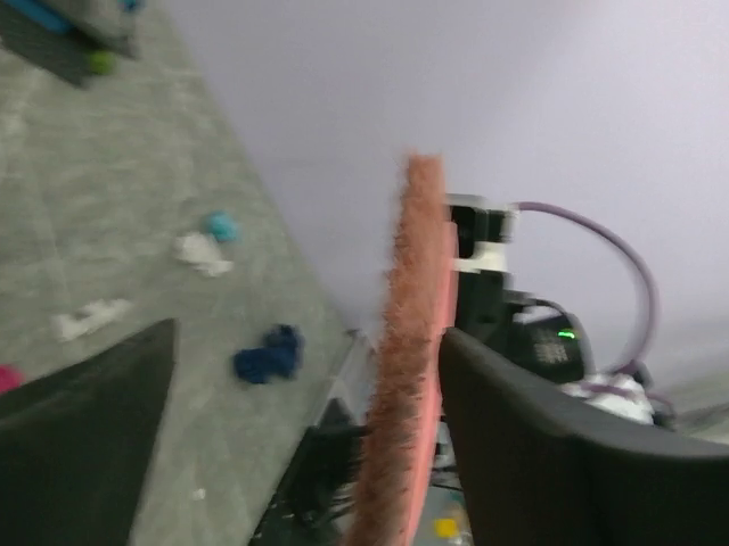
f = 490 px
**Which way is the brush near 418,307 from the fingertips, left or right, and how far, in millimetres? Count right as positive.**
30

